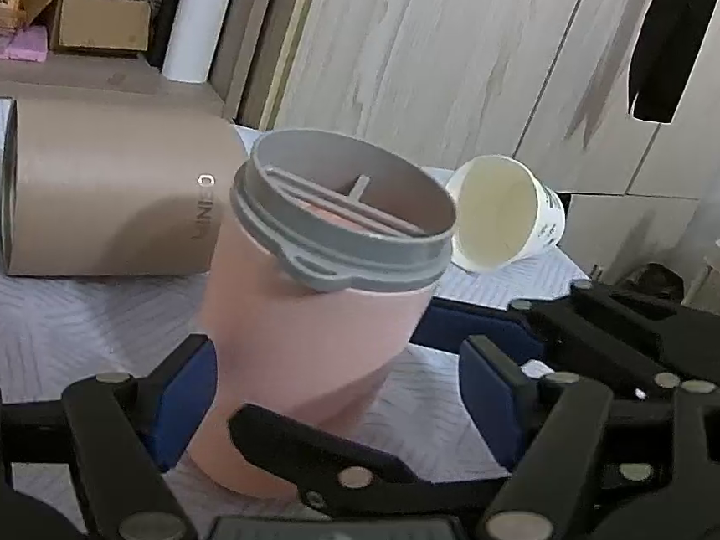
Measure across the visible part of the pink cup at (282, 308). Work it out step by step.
Physical size ≈ 5.5 cm
Opposite edges: (208, 271), (392, 363)
Apparent size = √((392 − 208)² + (363 − 271)²) = 206 px
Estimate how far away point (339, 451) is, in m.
0.139
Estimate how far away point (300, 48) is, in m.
0.658
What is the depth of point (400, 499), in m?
0.121
